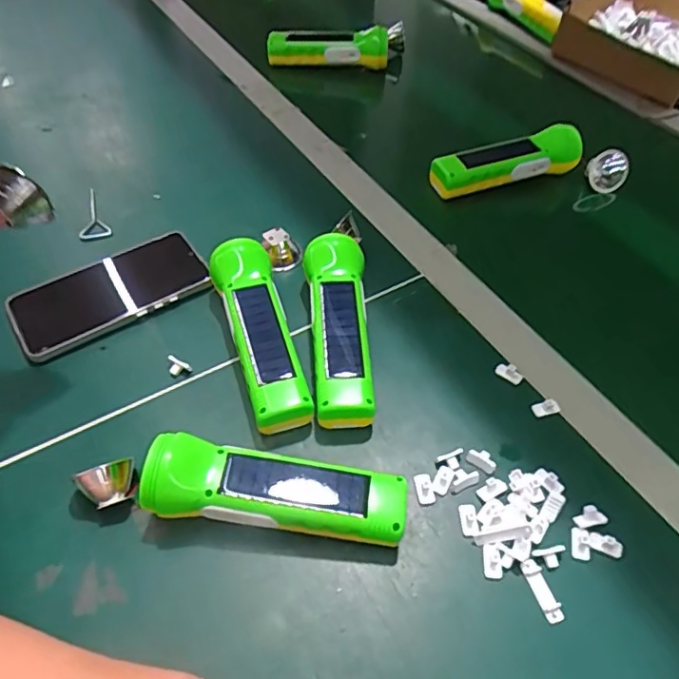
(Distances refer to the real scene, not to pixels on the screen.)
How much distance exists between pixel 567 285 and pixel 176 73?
597 mm

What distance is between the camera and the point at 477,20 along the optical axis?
102.7cm

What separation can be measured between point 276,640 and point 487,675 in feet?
0.40

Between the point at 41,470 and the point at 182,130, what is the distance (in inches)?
19.56

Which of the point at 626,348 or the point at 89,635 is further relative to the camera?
the point at 626,348

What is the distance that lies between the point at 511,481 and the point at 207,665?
0.22 meters

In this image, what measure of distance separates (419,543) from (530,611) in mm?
75

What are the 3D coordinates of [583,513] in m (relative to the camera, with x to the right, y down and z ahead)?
(0.163, 0.116, 0.373)

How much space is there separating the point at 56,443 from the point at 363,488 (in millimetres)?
225

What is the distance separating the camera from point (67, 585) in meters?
0.34

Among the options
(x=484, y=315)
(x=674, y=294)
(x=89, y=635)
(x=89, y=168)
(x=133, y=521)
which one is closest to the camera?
(x=89, y=635)

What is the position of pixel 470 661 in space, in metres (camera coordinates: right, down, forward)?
(0.075, 0.185, 0.322)

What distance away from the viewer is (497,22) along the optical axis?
100.2 cm

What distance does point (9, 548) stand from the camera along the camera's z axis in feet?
1.16

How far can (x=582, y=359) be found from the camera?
0.82m

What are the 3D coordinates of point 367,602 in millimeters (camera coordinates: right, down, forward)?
(17, 160, 340)

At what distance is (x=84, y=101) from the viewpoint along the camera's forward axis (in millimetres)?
684

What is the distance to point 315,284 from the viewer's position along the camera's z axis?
461mm

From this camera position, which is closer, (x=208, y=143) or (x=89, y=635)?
(x=89, y=635)

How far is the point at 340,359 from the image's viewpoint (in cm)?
41.5

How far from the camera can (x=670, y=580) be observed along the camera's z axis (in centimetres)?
34.8

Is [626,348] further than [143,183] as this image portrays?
Yes

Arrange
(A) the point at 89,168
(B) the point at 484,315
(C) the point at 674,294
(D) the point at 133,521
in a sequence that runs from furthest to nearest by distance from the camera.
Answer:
(C) the point at 674,294, (A) the point at 89,168, (B) the point at 484,315, (D) the point at 133,521
